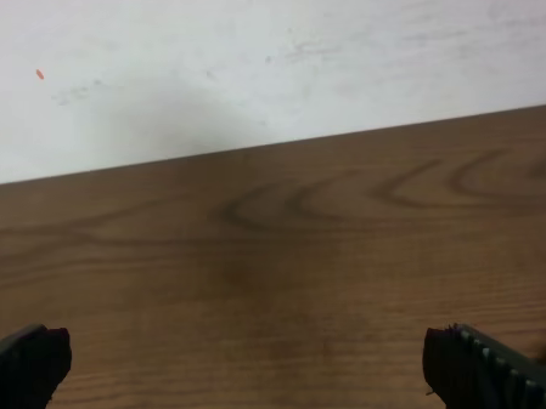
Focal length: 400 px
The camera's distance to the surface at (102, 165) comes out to 53.8 cm.
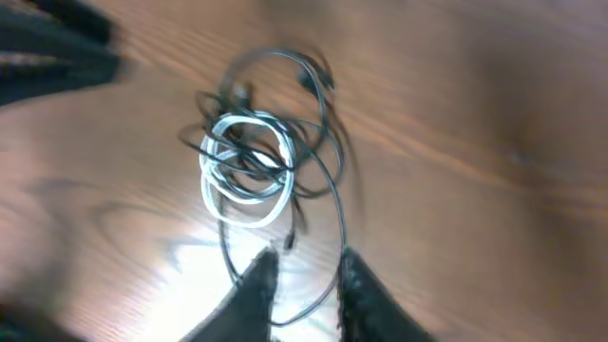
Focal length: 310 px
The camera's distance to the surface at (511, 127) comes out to 38.4 cm.
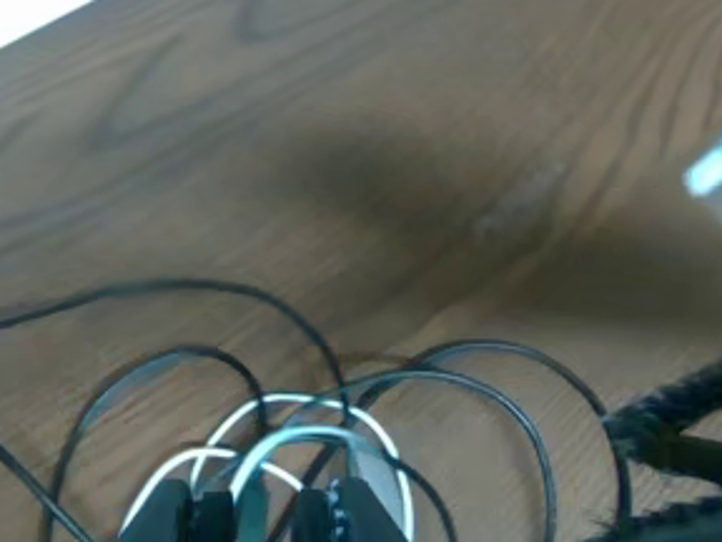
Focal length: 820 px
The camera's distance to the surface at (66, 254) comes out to 46.6 cm.
